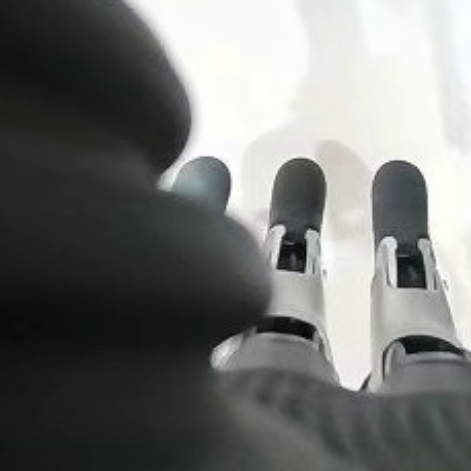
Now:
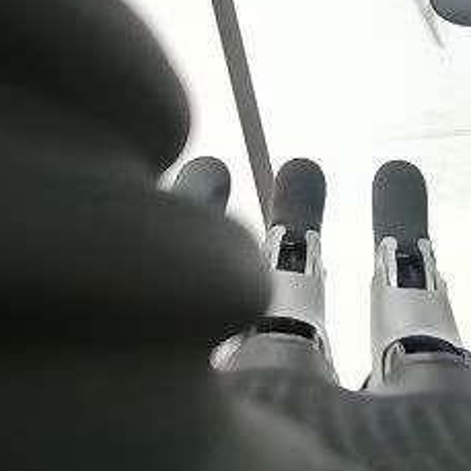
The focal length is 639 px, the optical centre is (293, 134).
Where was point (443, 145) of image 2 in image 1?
out of view
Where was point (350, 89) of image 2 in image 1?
out of view
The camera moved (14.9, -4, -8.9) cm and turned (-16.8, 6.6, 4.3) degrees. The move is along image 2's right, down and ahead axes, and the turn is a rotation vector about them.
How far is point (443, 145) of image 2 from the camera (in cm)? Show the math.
Same point in image 1: out of view, so can't triangulate
Estimated depth ≈ 61.0 cm
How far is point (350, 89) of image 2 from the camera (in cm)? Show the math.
Same point in image 1: out of view, so can't triangulate
Estimated depth ≈ 61.6 cm
